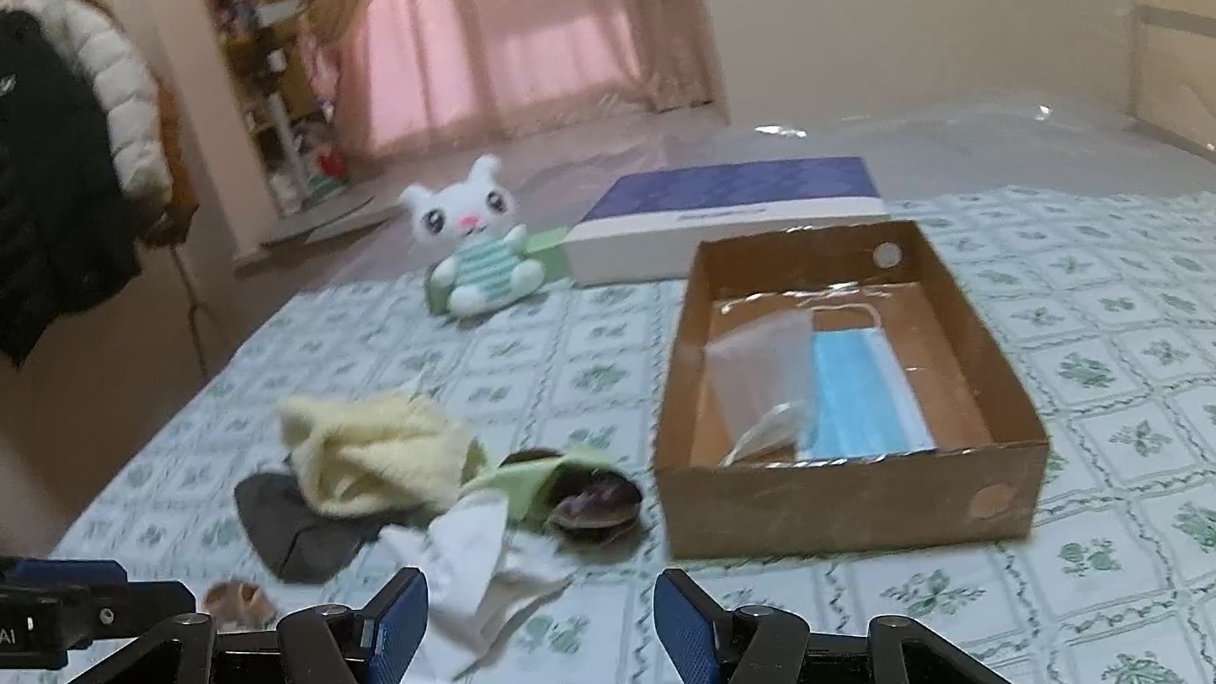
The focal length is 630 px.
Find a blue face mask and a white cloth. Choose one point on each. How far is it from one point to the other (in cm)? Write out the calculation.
Blue face mask: pixel (867, 405), depth ≈ 39.7 cm
White cloth: pixel (483, 579), depth ≈ 31.0 cm
Offset in the image plane ≈ 27.2 cm
Depth offset = 39.7 − 31.0 = 8.7 cm
Distance = √(offset in the image plane² + depth offset²) = √(27.2² + 8.7²) = 28.6 cm
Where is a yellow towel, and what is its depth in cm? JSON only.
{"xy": [376, 454], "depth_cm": 41.9}
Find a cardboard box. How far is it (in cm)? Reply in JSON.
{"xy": [648, 227], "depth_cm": 65.0}
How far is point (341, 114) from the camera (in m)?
2.151
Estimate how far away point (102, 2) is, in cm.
90.3
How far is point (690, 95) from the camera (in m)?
1.855
